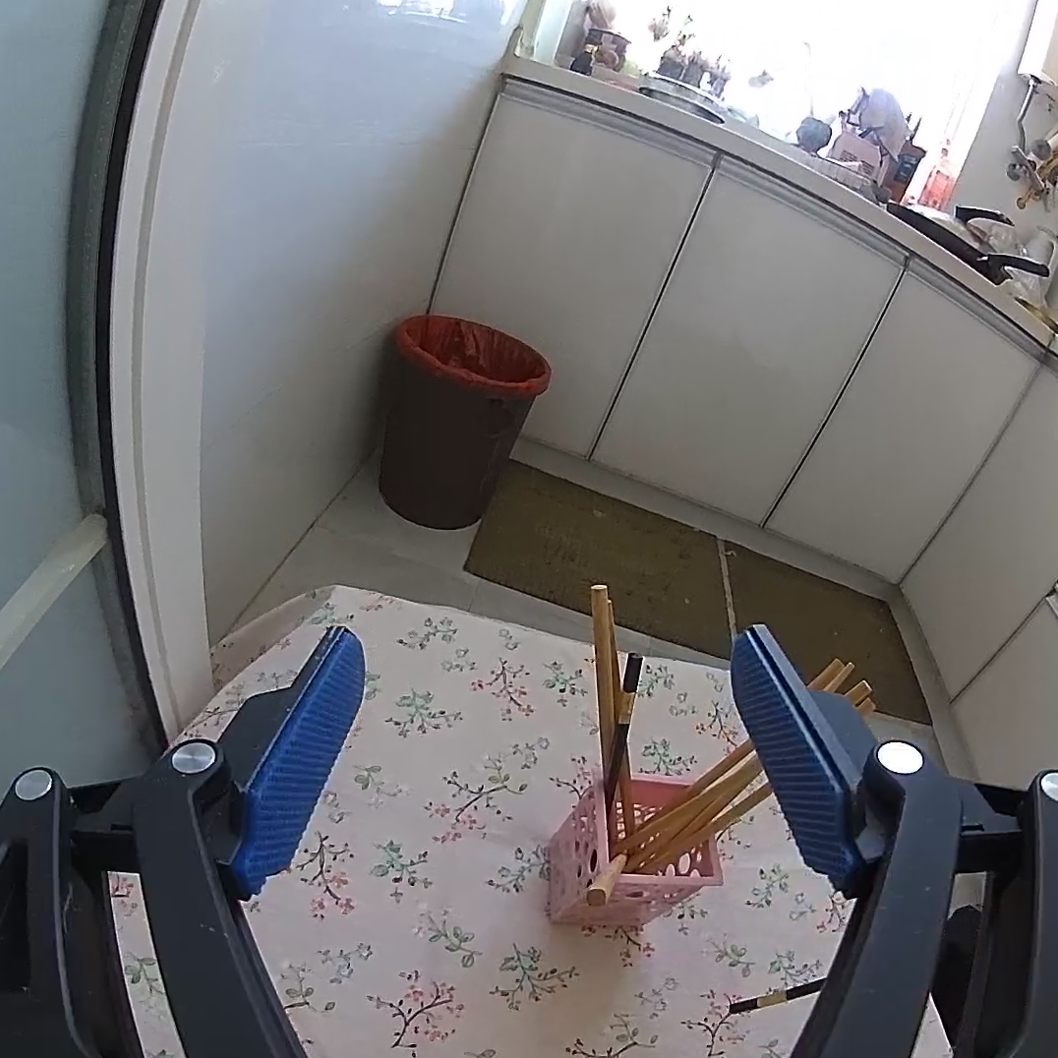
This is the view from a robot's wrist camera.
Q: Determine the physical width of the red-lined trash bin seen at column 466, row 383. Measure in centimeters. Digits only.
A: 21.2
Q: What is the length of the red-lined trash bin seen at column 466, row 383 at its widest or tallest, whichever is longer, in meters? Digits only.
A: 0.362
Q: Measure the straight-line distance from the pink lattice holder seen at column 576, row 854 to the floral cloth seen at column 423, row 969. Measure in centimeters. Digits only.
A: 12.1
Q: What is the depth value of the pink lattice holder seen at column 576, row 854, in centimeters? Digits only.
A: 31.6
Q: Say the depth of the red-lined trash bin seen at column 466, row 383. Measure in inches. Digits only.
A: 33.6
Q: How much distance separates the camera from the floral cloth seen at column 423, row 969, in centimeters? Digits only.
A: 26.7
